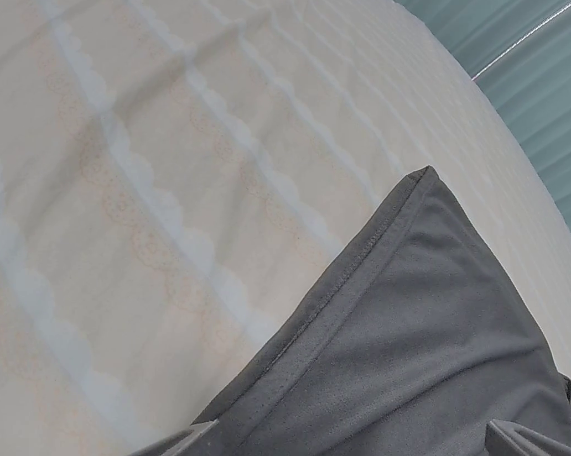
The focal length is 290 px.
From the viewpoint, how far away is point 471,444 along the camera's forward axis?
0.490 ft

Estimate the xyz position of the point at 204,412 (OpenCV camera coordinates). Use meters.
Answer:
(-0.040, 0.079, 0.112)

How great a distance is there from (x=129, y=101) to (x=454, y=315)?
29.0 centimetres

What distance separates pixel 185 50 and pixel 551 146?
1.628 meters

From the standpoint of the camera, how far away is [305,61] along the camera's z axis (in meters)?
0.309

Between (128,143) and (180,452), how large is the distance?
0.164 m

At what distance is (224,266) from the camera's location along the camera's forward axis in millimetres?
156

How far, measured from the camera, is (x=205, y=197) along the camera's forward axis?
0.567 ft

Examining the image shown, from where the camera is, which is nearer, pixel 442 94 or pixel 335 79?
pixel 335 79

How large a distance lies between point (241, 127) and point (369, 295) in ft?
0.493

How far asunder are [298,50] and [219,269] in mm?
278

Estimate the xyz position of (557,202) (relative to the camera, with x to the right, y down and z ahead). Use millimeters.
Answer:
(1403, -214, 1104)

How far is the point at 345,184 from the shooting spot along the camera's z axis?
23.3 centimetres

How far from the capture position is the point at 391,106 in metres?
0.355

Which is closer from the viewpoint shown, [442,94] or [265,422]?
[265,422]

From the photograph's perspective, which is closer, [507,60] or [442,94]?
[442,94]

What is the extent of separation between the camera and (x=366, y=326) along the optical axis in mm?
166

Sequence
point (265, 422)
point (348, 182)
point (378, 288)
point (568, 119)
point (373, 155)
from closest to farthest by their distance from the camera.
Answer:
point (265, 422)
point (378, 288)
point (348, 182)
point (373, 155)
point (568, 119)

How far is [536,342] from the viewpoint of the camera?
0.796ft

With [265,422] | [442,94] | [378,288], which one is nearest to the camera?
[265,422]

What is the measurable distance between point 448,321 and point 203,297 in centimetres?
18.7

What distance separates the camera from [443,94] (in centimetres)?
54.1

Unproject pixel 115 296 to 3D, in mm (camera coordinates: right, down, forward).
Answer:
(-80, 28, 126)
